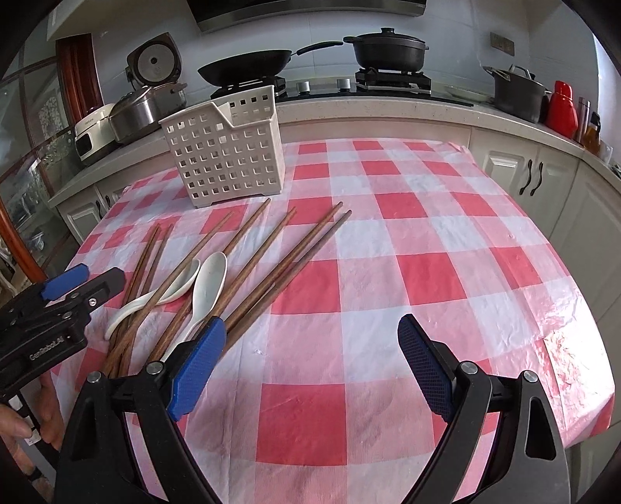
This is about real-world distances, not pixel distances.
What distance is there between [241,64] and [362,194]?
1.852ft

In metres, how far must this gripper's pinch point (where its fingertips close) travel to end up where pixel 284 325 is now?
0.059

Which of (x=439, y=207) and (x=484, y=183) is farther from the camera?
(x=484, y=183)

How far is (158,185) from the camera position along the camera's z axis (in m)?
0.451

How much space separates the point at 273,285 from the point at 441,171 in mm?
330

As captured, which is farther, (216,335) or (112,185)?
(112,185)

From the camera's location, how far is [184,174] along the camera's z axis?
292 millimetres

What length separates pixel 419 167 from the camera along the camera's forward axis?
0.358 metres

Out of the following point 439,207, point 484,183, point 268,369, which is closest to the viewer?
point 268,369

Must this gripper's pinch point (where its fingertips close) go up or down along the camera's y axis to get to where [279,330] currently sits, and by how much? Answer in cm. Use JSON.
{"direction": "down", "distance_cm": 2.1}

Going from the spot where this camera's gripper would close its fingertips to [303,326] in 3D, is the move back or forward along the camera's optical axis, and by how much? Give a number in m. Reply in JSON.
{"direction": "forward", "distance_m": 0.050}

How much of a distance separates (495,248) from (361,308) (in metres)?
0.174

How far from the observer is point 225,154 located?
0.279 metres

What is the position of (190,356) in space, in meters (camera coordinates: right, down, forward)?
(-0.046, 0.039, 0.078)

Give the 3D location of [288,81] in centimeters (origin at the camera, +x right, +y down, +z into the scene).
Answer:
(-10.3, -76.4, 83.6)

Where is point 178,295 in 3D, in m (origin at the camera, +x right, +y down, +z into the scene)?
(-0.127, 0.037, 0.201)

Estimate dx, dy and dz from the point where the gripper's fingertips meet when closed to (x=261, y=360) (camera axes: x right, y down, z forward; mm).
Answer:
(-38, 40, 32)

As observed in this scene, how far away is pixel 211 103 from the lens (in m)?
0.225

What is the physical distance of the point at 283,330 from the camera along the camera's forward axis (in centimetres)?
17.9

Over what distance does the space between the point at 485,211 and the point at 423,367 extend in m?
0.279

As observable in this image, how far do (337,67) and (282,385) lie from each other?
43.86 inches

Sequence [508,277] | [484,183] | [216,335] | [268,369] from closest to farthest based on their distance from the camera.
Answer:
[216,335] < [268,369] < [508,277] < [484,183]

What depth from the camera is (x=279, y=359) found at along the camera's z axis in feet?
0.528

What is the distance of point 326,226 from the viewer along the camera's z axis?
26.4 cm

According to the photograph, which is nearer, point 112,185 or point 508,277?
point 508,277

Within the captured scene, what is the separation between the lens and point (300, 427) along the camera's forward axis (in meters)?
0.124

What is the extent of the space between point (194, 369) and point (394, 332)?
140 mm
